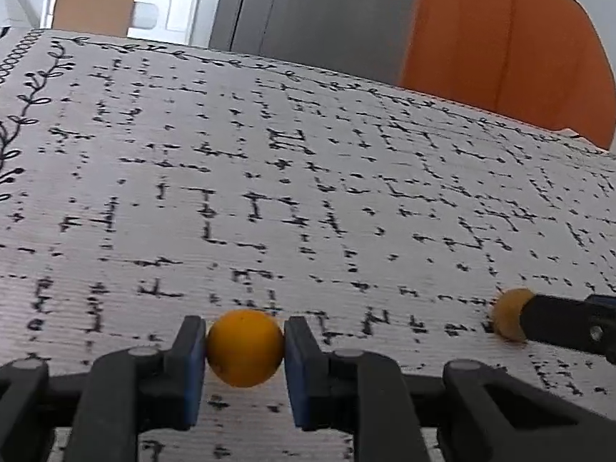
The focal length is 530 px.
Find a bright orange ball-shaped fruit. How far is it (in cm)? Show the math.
Position in the image: (246, 340)
Edge pixels: (245, 309), (245, 387)
Size in pixels = 387 - 309 = 78 px
Real size ≈ 2.1 cm
Distance from the camera = focal length * real size / size in pixels = 530 * 2.1 / 78 = 14.3 cm
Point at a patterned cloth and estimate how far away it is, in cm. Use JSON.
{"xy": [83, 192], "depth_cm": 24.7}
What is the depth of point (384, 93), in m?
0.465
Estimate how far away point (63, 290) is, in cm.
19.1
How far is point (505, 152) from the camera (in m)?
0.417
